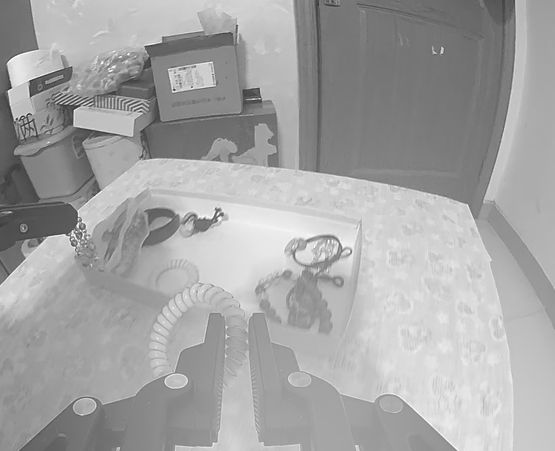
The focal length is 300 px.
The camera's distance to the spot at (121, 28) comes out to seven hundred forty-one millimetres.
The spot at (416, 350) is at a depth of two hundred nineteen millimetres.
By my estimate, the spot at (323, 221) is three hundred twenty-five millimetres from the camera.
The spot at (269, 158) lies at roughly nine hundred fifteen millimetres from the camera.
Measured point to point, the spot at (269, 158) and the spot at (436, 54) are seven hundred thirty-three millimetres apart.
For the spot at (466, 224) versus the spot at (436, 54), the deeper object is the spot at (436, 54).
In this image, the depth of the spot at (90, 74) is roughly six hundred twenty-two millimetres.
